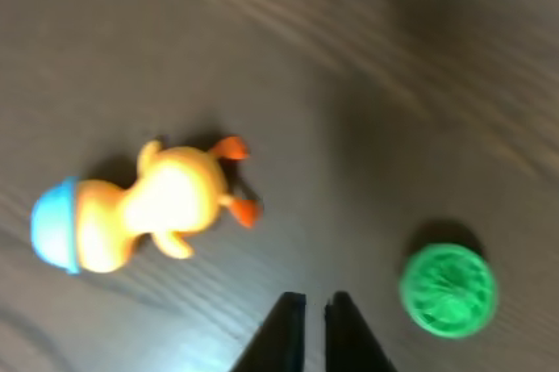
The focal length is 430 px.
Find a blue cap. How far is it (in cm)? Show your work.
Position in the image: (55, 208)
Edge pixels: (53, 189), (56, 265)
Span in pixels = sqrt((56 - 53)**2 + (265 - 189)**2) = 76 px
True span ~ 4.2 cm
Depth = focal length * true span / span in pixels = 430 * 4.2 / 76 = 23.8 cm
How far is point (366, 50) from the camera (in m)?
0.281
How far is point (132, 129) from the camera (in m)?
0.274
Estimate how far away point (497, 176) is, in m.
0.274
